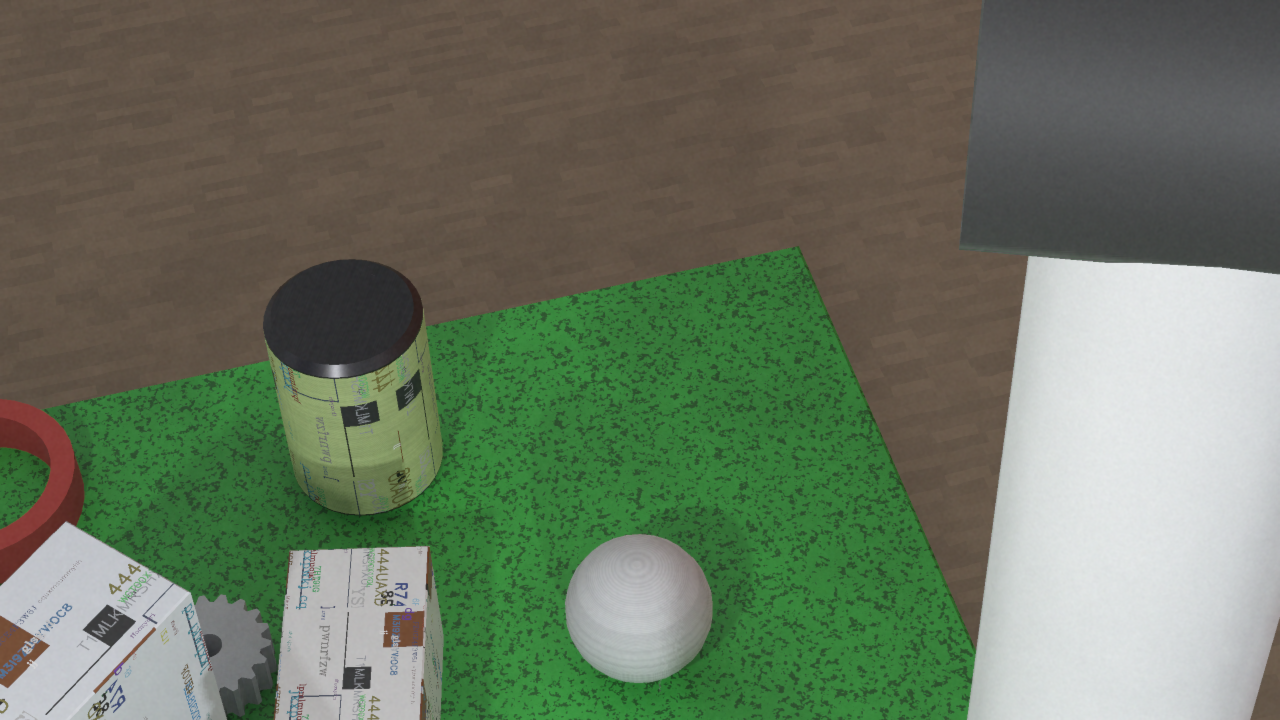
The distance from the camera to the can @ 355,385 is 1096 millimeters.
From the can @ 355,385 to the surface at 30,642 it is 228 millimeters.
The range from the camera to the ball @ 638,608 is 1058 millimeters.
